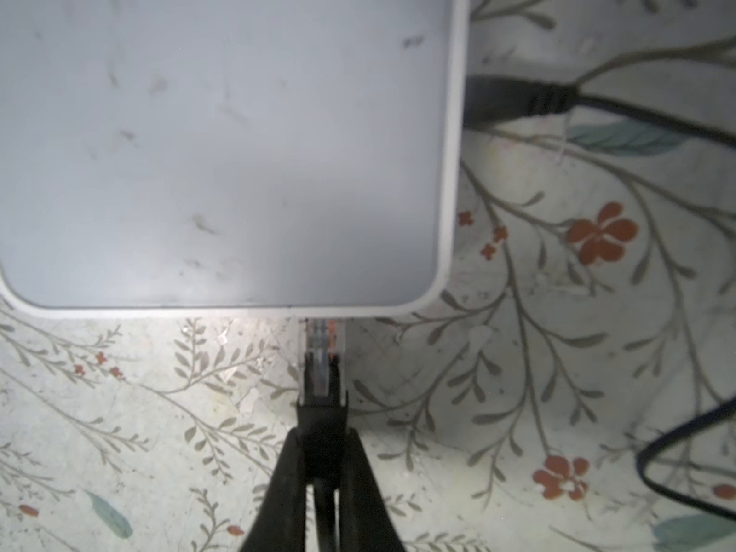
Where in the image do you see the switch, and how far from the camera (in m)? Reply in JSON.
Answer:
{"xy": [205, 153], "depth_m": 0.056}

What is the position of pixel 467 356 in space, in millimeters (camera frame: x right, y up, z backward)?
(29, -22, -98)

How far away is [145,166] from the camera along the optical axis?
0.183 feet

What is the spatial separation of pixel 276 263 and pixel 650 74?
9.2 centimetres

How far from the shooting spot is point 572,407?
10.5 centimetres

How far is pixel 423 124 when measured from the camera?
5.8 centimetres

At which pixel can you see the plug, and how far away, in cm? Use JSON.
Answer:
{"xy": [322, 351], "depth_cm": 7.8}

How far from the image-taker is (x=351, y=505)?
6.6 cm

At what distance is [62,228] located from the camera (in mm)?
58

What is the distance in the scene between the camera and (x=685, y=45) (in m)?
0.077

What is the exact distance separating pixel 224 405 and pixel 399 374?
0.059 meters

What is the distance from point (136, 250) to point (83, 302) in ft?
0.065

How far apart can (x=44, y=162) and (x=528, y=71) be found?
107mm

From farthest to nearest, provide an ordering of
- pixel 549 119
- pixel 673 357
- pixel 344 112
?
pixel 673 357, pixel 549 119, pixel 344 112

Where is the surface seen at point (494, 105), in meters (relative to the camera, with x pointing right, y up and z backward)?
(0.027, 0.036, -0.073)

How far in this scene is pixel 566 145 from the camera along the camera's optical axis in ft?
0.267

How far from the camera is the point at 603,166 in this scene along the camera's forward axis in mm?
84

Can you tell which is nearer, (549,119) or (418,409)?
(549,119)

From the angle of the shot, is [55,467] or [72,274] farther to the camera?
[55,467]
